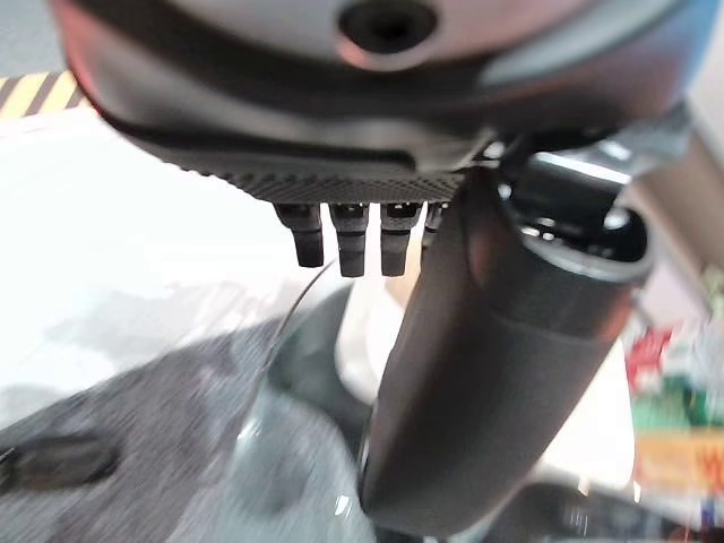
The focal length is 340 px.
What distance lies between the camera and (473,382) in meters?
0.065

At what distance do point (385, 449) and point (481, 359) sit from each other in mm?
44

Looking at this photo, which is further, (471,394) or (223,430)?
(223,430)

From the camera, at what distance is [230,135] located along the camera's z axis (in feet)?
0.185

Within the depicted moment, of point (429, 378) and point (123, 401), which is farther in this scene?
point (123, 401)

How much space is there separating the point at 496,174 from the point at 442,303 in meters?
0.026

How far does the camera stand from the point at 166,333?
0.564m

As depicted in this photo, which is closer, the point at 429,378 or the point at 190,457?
the point at 429,378

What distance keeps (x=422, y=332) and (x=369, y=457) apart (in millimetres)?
50

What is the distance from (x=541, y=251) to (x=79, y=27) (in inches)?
2.68

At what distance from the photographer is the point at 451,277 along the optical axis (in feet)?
0.216

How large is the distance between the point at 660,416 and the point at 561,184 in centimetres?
53.6

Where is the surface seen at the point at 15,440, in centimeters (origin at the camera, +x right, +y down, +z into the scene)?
(-47.5, 20.3, 44.2)

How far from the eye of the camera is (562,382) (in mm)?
60

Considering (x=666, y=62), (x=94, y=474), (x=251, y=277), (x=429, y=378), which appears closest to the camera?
(x=666, y=62)

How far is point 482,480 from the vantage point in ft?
0.253

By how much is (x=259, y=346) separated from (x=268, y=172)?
0.615 meters

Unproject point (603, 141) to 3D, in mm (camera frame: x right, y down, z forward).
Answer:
(36, -23, 54)

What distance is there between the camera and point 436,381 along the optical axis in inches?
2.79

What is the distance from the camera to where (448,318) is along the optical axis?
6.6cm

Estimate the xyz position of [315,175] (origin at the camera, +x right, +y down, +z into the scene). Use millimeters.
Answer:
(-13, -22, 70)

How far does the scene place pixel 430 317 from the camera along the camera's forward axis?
7.2 cm

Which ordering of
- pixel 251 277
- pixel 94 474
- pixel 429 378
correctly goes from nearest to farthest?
pixel 429 378, pixel 94 474, pixel 251 277
